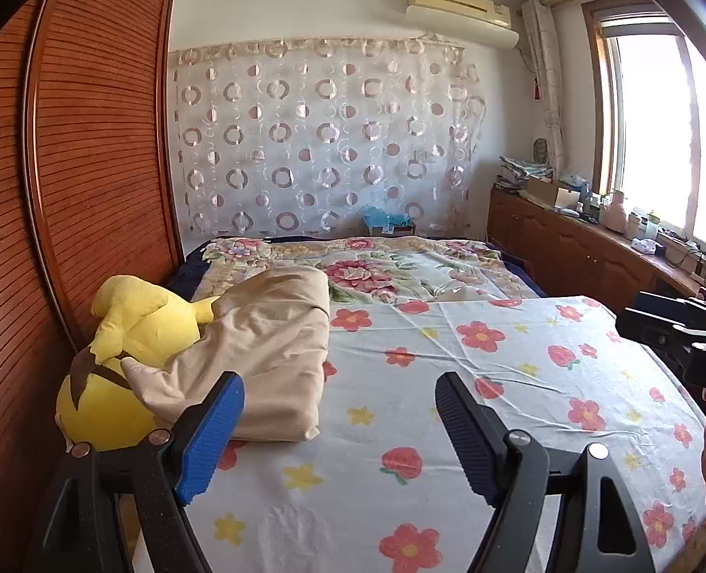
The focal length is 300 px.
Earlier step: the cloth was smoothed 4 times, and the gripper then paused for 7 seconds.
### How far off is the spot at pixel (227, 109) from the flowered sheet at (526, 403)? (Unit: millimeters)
2157

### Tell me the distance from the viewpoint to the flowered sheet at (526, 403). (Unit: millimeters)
260

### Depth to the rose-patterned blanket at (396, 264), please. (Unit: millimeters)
1241

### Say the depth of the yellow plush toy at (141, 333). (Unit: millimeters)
438

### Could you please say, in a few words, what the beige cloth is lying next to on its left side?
A yellow plush toy

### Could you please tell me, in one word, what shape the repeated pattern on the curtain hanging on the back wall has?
Circles

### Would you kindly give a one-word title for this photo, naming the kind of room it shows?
Bedroom

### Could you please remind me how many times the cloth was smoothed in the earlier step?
The cloth was smoothed 4 times.

